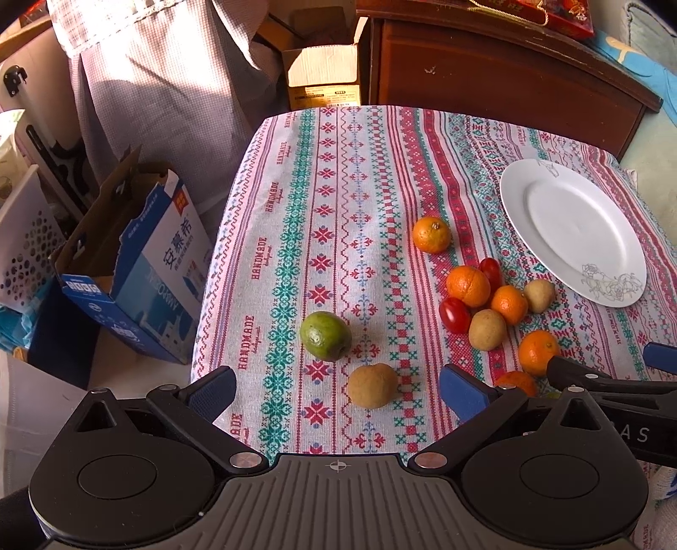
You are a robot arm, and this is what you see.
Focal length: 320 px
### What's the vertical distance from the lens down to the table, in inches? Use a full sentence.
The camera is 7.7 inches above the table.

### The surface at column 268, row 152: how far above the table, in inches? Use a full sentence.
Measured up from the table, the surface at column 268, row 152 is at 0.0 inches.

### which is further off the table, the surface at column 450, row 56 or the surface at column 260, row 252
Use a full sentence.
Of the surface at column 450, row 56 and the surface at column 260, row 252, the surface at column 450, row 56 is higher.

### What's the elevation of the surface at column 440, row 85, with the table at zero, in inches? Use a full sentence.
The surface at column 440, row 85 is 1.9 inches above the table.

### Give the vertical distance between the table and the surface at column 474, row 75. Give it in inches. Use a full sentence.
Measured up from the table, the surface at column 474, row 75 is at 3.0 inches.

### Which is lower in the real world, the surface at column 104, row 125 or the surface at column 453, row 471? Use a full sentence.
Of the surface at column 104, row 125 and the surface at column 453, row 471, the surface at column 104, row 125 is lower.

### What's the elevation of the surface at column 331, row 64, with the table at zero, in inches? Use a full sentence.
Relative to the table, the height of the surface at column 331, row 64 is 1.0 inches.

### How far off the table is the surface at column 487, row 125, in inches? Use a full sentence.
Measured up from the table, the surface at column 487, row 125 is at 0.6 inches.

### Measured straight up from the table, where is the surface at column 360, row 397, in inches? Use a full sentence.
The surface at column 360, row 397 is 0.7 inches above the table.

